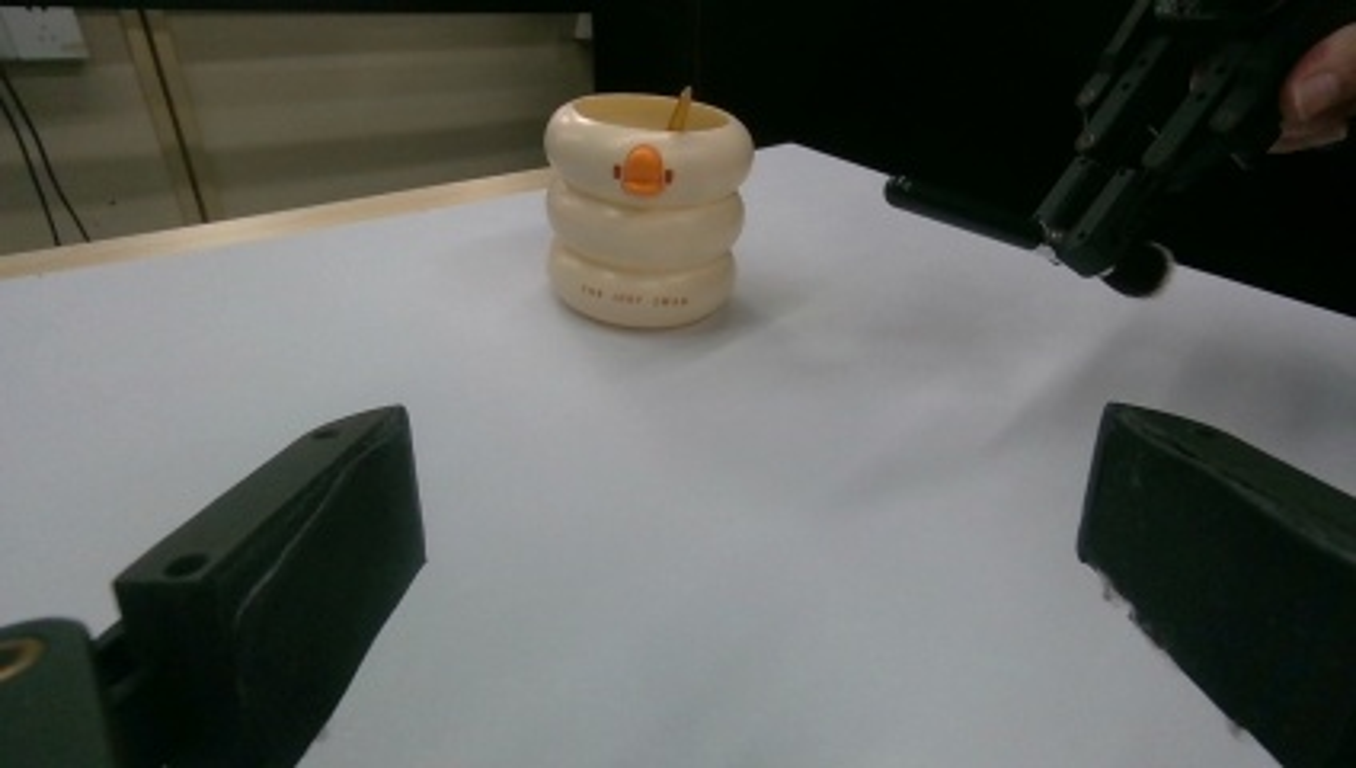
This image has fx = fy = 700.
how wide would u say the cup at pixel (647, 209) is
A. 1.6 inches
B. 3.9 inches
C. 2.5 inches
B.
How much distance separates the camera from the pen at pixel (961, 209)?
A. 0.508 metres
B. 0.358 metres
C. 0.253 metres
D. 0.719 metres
C.
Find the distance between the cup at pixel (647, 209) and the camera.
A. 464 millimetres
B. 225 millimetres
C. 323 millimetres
C.
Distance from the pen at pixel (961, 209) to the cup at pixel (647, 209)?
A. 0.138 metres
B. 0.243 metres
A.
